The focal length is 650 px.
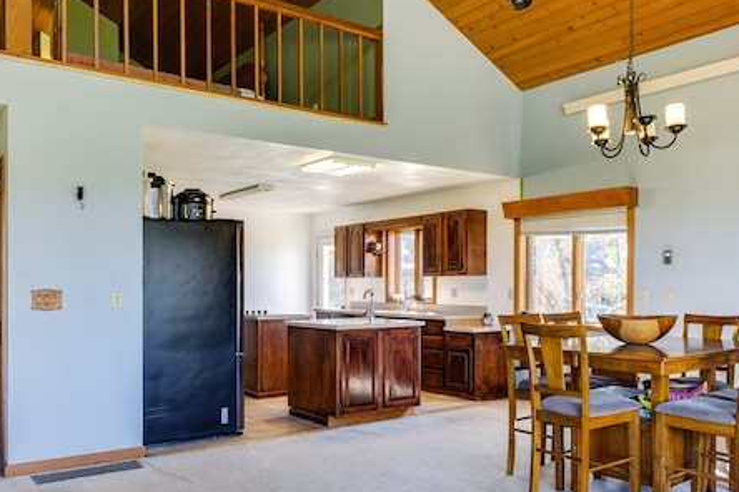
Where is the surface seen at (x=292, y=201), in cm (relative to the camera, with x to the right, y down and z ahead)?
(-105, -60, 905)

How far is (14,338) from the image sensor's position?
4291 millimetres

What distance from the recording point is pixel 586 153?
6188 mm

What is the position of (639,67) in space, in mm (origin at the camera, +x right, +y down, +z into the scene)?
(2459, -1625, 5783)

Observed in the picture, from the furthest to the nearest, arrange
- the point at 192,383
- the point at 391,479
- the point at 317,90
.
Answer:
the point at 317,90, the point at 192,383, the point at 391,479

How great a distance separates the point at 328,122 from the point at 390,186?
2164 millimetres

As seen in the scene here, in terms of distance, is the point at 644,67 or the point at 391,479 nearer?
the point at 391,479

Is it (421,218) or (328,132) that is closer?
(328,132)

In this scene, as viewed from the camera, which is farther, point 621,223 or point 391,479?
point 621,223

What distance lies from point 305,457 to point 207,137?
252 cm

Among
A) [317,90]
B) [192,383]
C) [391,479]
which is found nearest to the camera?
[391,479]

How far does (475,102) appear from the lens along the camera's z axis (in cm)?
670

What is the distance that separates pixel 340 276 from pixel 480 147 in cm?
352

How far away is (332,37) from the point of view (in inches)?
272

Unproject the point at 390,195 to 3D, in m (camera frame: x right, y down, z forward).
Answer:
(0.28, -0.66, 8.44)

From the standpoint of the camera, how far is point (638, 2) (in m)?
5.27

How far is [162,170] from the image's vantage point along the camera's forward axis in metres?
6.66

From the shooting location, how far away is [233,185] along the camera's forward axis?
25.1ft

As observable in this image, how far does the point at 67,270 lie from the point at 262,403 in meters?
2.76

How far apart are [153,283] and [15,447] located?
139cm

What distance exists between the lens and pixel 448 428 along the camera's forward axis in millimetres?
5380

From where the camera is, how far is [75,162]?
14.8 feet

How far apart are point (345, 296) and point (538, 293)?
3639 millimetres
